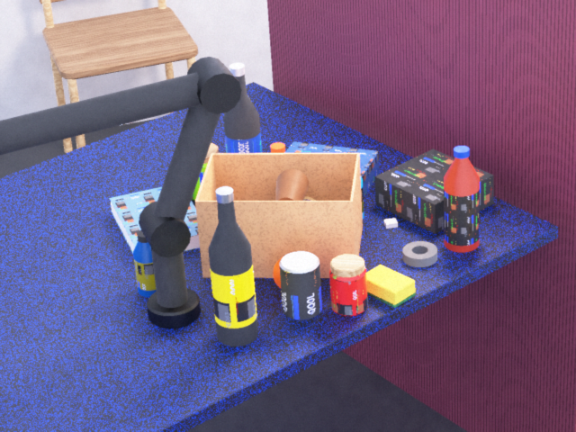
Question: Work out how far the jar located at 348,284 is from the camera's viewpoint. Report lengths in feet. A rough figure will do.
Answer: 9

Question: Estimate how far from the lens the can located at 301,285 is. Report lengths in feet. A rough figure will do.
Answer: 9

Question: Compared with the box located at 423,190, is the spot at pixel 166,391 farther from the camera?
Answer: No

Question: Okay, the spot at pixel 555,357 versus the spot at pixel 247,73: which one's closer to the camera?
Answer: spot at pixel 555,357

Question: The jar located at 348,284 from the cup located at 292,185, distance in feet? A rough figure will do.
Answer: 1

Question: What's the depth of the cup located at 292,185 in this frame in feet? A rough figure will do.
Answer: 9

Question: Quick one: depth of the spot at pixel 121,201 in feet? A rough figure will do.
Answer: 10

